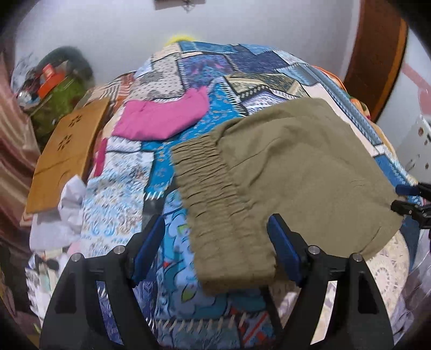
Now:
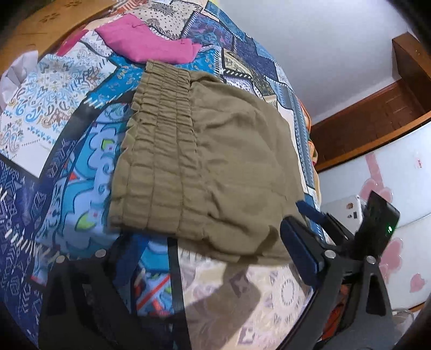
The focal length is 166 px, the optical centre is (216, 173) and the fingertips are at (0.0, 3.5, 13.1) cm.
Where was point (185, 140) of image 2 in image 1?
[236, 211]
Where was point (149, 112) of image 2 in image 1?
[197, 202]
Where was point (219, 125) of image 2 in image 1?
[261, 172]
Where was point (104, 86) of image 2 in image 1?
[154, 175]
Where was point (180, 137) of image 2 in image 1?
[231, 211]
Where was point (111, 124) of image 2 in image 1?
[177, 211]
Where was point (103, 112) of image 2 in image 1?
[166, 203]
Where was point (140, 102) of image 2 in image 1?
[186, 196]
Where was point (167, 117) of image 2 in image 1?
[213, 197]
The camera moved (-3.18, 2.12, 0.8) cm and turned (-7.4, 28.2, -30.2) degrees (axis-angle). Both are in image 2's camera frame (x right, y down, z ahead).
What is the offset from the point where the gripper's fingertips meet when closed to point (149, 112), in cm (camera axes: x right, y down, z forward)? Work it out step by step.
Match in image 1: (197, 202)
Lens distortion: too large to triangulate
Depth by eye ≈ 11.3 cm
Right of the camera ≈ -5.1 cm
Down from the camera ≈ -4.6 cm
From the fingertips = (right, down, depth) − fingertips = (-5.1, -4.6, 11.3) − (0.0, 3.5, 13.1) = (-5.1, -8.1, -1.8) cm
Between the fingers? no
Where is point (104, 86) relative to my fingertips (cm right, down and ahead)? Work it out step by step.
Match in image 1: (154, 175)
Lens distortion: too large to triangulate
Depth by eye ≈ 19.5 cm
Right of the camera ≈ -18.1 cm
Down from the camera ≈ -14.1 cm
From the fingertips = (right, down, depth) − fingertips = (-18.1, -14.1, 19.5) − (0.0, 3.5, 13.1) = (-18.1, -17.6, 6.4) cm
Between the fingers? no
